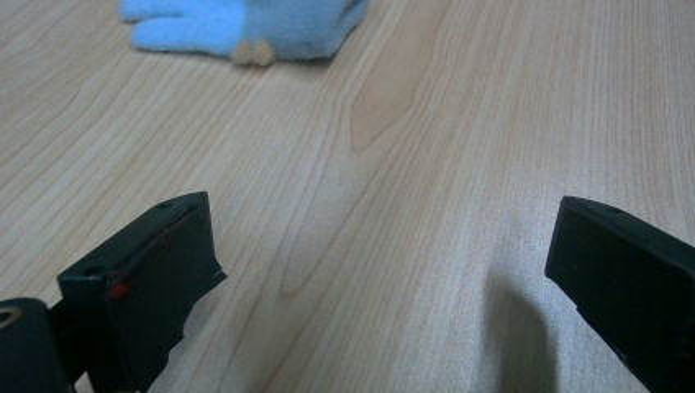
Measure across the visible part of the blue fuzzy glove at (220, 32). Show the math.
True span: about 10.5 cm
Edges: (133, 32), (348, 32)
Apparent span = 348 - 133 = 215 px
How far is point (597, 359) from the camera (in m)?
0.094
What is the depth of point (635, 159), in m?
0.127
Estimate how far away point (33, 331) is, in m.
0.052
